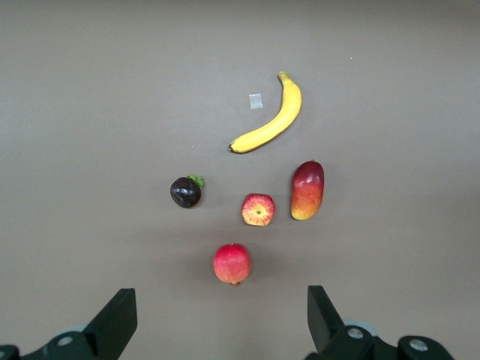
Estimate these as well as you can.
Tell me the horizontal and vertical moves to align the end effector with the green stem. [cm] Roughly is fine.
left 8 cm / up 3 cm
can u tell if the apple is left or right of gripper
right
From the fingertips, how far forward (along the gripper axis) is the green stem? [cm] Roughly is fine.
44 cm
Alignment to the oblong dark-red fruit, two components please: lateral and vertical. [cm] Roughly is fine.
right 14 cm / up 1 cm
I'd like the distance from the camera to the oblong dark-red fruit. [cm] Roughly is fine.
56 cm
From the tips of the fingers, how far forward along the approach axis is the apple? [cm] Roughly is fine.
40 cm
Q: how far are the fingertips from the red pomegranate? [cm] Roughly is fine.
42 cm
